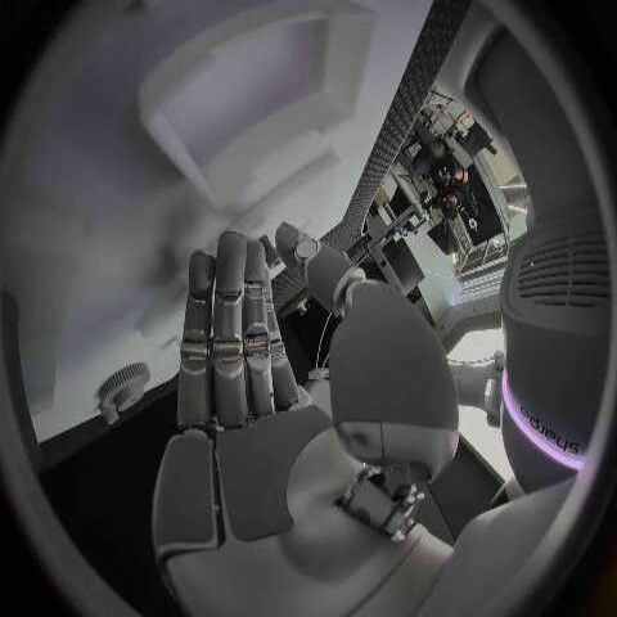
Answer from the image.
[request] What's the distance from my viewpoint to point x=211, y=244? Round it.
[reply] 4 in.
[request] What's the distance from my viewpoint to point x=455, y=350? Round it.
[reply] 75 in.
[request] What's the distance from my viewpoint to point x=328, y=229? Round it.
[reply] 10 in.
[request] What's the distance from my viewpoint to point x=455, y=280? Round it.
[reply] 101 in.
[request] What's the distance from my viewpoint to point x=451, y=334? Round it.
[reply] 86 in.
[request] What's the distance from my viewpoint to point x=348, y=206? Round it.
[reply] 9 in.
